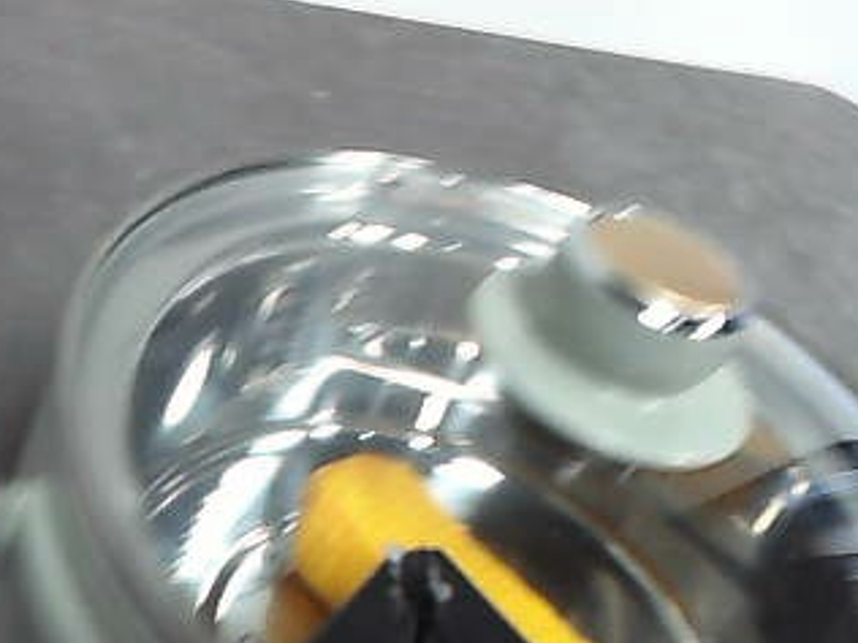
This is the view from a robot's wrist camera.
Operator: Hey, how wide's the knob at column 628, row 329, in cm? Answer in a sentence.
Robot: Measured across, the knob at column 628, row 329 comes to 5.6 centimetres.
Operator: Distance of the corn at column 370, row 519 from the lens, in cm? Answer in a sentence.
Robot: The camera sees the corn at column 370, row 519 at a depth of 33.8 centimetres.
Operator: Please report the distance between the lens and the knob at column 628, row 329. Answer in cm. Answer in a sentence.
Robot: The depth of the knob at column 628, row 329 is 25.9 centimetres.
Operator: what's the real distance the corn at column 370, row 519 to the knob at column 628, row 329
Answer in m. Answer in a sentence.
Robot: The distance from the corn at column 370, row 519 to the knob at column 628, row 329 is 0.111 metres.
